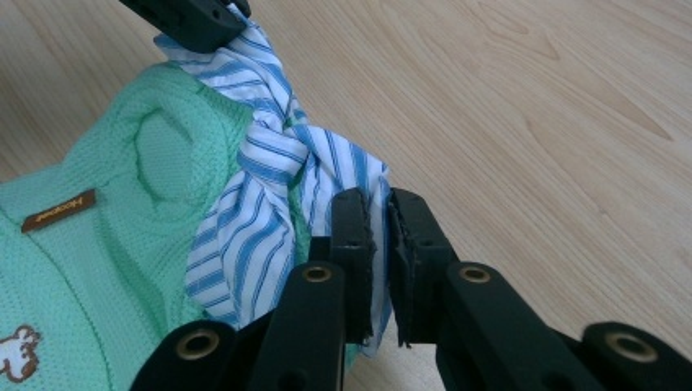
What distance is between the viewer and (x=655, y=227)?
163 millimetres

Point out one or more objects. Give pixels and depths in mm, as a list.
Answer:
- brown label (57, 210): 162 mm

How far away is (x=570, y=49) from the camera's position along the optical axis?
8.14 inches

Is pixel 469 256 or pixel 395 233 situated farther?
pixel 469 256

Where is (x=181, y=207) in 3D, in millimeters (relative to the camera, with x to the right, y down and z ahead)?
(-65, 5, 141)

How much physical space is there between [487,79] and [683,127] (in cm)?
10.3

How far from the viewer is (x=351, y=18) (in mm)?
216

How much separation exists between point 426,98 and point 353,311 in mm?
147

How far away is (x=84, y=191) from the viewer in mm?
163

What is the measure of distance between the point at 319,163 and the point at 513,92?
0.15 m

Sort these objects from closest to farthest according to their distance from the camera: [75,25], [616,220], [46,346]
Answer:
[46,346] < [616,220] < [75,25]

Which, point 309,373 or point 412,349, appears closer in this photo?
point 309,373

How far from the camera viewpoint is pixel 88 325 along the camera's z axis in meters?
0.13

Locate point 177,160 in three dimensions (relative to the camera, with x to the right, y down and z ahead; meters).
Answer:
(-0.067, -0.014, 0.141)

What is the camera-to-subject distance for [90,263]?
0.14 meters

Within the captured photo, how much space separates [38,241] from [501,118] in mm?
229

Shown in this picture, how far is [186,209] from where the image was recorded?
0.460 feet

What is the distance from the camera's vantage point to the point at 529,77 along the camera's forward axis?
7.81 inches
